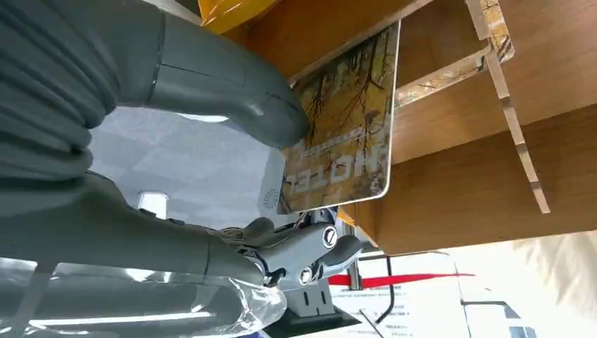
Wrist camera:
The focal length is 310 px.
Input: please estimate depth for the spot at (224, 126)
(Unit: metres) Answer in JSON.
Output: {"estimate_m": 1.75}
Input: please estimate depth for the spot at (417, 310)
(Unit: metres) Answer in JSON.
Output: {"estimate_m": 4.97}
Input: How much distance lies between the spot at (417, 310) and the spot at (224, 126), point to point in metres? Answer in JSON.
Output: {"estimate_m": 4.74}
